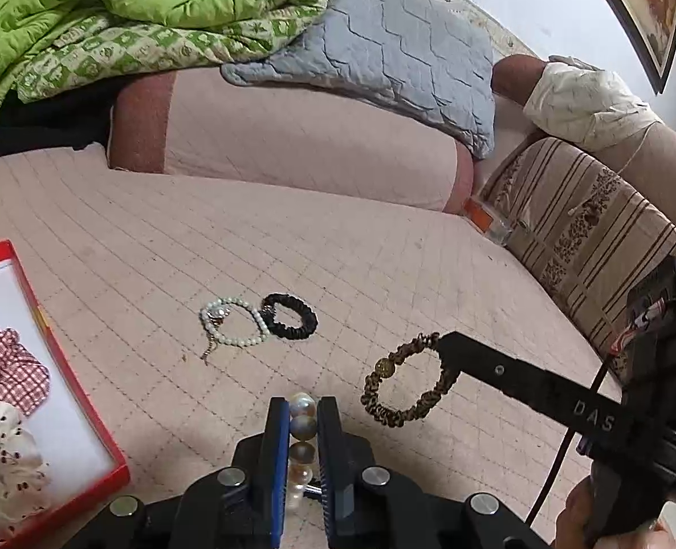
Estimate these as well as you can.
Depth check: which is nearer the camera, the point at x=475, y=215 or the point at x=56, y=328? The point at x=56, y=328.
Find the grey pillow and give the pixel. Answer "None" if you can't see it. x=393, y=57
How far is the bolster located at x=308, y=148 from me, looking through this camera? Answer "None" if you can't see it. 23.7 in.
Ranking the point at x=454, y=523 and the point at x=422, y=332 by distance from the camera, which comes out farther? The point at x=422, y=332.
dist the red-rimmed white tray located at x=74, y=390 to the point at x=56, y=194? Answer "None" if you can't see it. 12.6 in.
